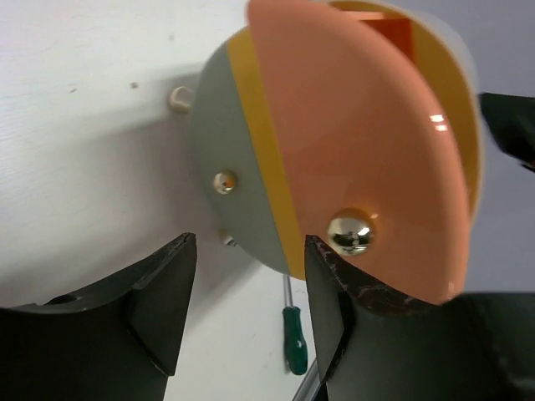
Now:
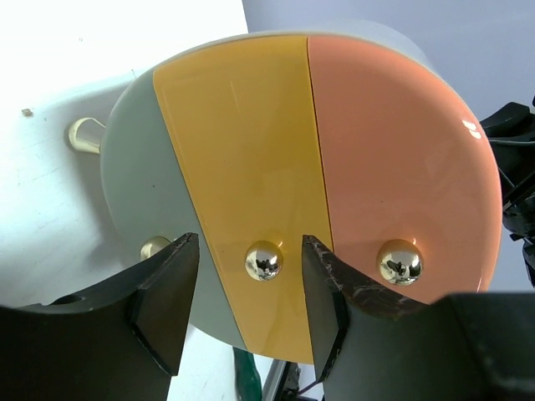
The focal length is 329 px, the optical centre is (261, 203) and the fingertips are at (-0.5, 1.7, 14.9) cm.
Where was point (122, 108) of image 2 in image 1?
[205, 73]
